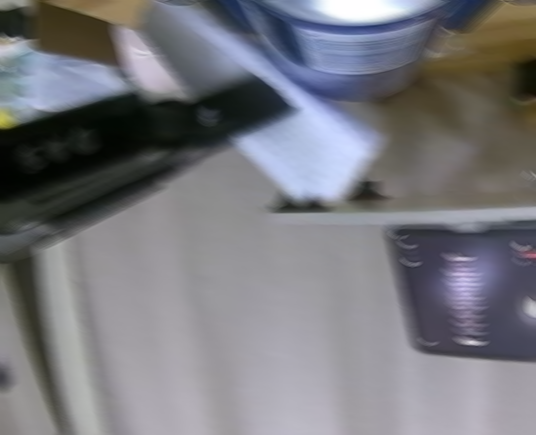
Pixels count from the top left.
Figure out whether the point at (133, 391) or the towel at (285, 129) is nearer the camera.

the towel at (285, 129)

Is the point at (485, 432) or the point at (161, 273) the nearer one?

the point at (485, 432)

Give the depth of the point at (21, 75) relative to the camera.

76 centimeters

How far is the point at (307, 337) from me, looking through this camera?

85 centimeters

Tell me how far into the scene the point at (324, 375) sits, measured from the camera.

84 centimeters

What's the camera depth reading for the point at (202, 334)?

96 centimeters

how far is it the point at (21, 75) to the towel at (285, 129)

77 centimeters

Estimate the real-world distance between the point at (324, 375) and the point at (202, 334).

26 centimeters

